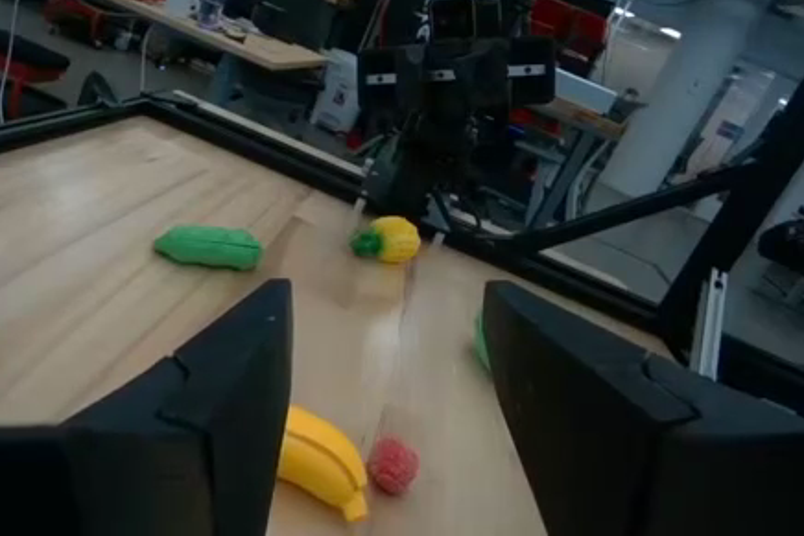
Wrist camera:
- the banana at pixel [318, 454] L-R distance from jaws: Left: 20 millimeters
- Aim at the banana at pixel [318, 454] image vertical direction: Down
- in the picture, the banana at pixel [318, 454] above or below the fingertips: Below
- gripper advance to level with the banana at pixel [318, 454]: 148 millimeters
